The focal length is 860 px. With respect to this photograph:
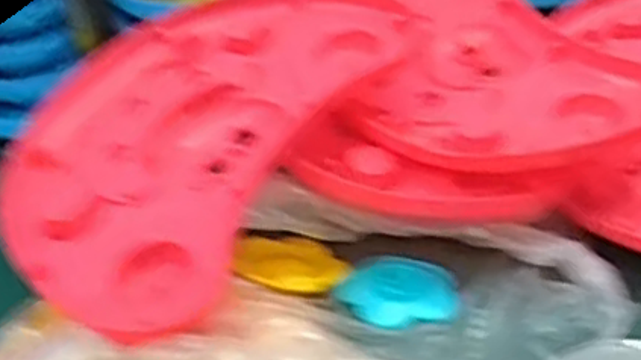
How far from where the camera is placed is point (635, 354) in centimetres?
50.7

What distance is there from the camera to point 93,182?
1.956 feet

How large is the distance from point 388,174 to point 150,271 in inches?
7.35

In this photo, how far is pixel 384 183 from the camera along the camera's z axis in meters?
0.62

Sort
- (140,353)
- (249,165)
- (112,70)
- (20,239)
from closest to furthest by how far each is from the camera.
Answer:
(140,353)
(20,239)
(249,165)
(112,70)

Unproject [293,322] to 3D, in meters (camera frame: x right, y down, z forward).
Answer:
(-0.017, 0.089, 0.536)

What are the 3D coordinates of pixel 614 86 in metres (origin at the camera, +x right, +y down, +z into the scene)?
(0.225, -0.071, 0.653)

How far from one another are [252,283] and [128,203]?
0.327 ft

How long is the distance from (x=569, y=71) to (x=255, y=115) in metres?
0.25

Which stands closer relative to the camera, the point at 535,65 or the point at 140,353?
the point at 140,353

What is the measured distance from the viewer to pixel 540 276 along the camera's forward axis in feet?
1.98

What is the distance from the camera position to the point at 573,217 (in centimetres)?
63.6

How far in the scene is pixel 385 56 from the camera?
653mm

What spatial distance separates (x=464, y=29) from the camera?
0.74 meters

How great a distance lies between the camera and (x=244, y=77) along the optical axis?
0.64 m

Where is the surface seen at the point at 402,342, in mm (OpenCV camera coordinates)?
(54, 108, 571)

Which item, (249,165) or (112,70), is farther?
(112,70)

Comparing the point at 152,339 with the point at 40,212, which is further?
the point at 40,212

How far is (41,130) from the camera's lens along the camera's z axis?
24.98 inches

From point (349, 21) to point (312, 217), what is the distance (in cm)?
15.0

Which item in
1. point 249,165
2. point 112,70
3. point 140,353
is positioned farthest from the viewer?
point 112,70

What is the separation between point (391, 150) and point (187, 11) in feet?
0.70

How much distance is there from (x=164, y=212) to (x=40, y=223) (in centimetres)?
8.0
